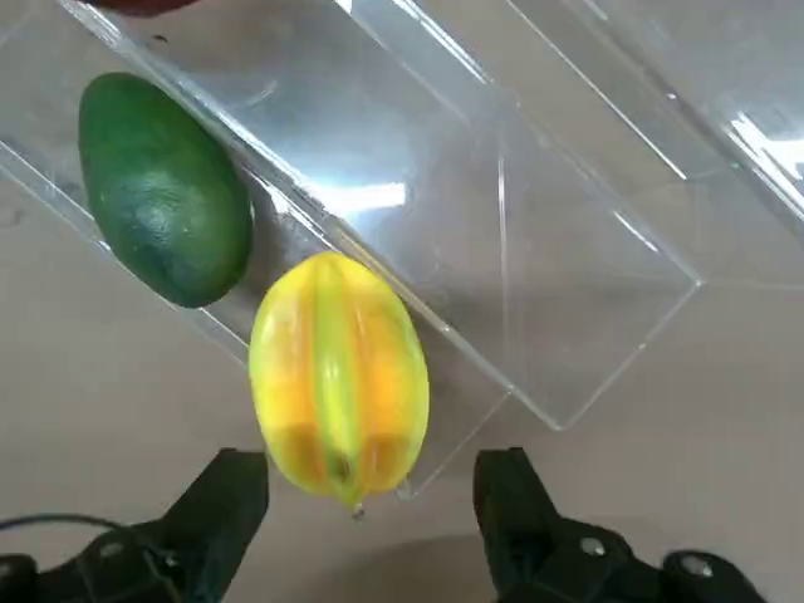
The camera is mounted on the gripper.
Could you tell me how long the green avocado seen at (166, 191) is in the real world? Answer: 8.5 centimetres
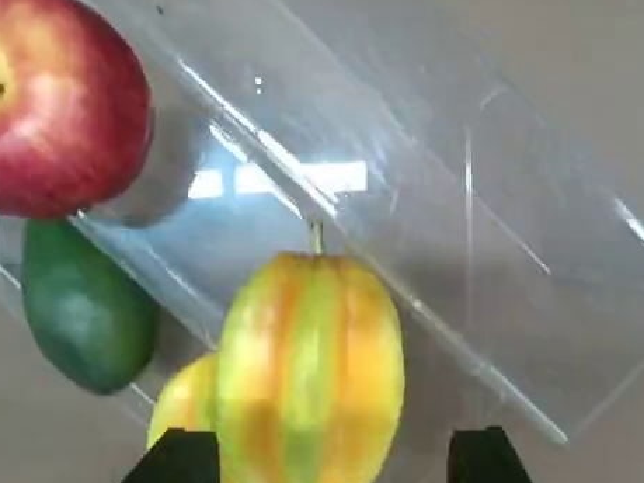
Could you tell me how long the green fruit seen at (91, 316) is in the real world? Answer: 7.6 centimetres
